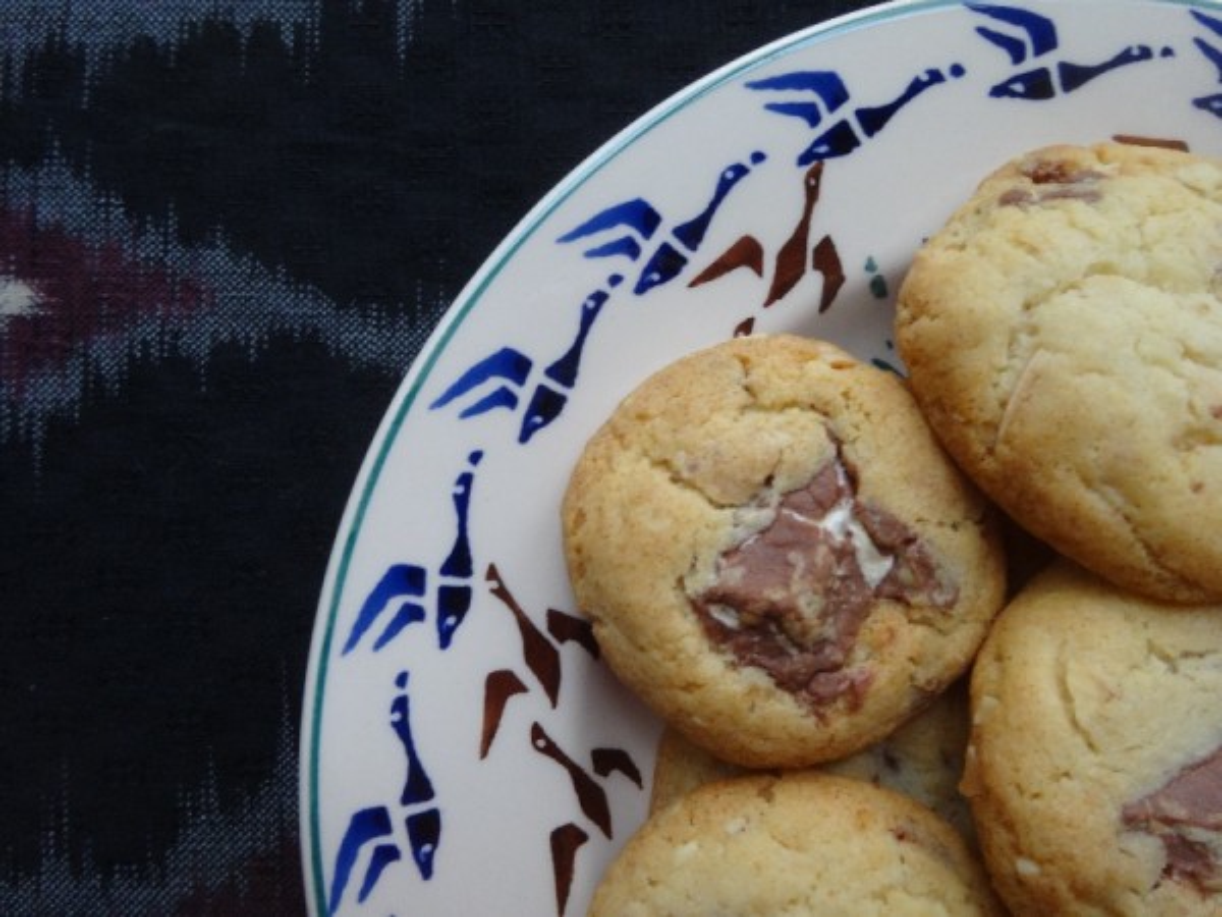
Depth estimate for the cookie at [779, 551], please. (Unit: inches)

about 13.8 inches

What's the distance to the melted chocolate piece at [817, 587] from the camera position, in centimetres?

about 34.9 centimetres

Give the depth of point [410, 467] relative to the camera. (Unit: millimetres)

about 367 millimetres

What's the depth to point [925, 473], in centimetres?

about 35.7 centimetres

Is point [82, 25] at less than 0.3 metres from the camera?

no

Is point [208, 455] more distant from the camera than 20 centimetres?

yes

